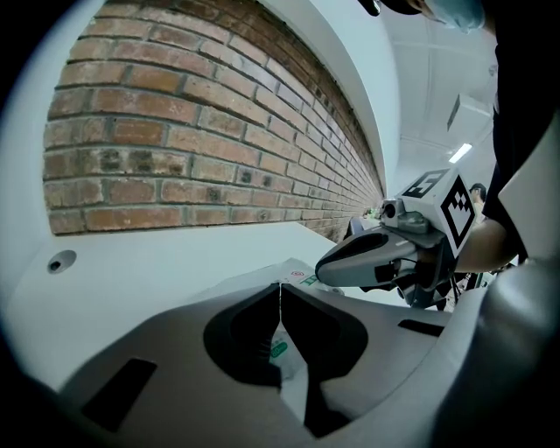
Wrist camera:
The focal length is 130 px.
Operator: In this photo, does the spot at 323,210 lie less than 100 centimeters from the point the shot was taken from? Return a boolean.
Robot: True
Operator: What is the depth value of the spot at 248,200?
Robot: 0.406 meters.
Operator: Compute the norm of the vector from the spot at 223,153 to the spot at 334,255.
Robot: 0.330 meters.
